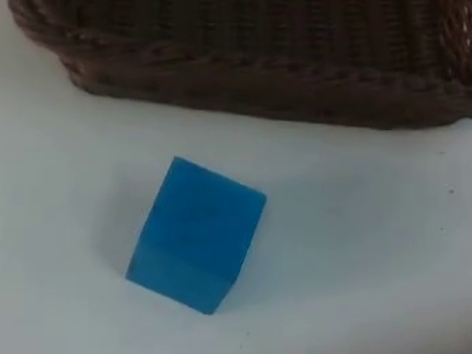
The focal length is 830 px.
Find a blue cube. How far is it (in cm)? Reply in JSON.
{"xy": [200, 228], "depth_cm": 38.5}
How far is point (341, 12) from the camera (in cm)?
50.2
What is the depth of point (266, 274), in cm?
43.6
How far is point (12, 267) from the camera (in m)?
0.412
